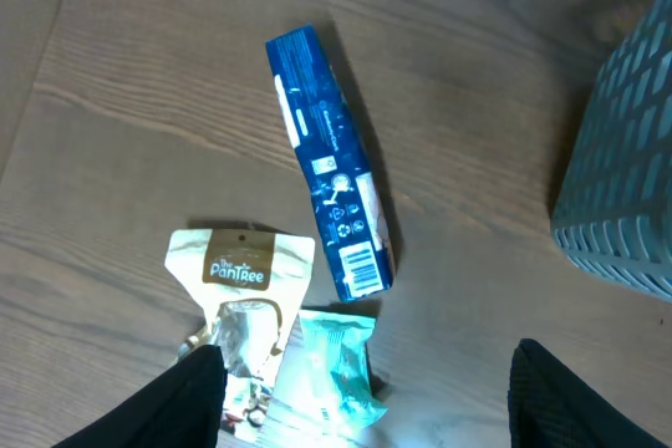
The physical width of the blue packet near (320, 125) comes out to 6.1 cm.
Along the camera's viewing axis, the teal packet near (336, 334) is 40.5 cm out.
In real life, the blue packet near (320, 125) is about 26.3 cm long.
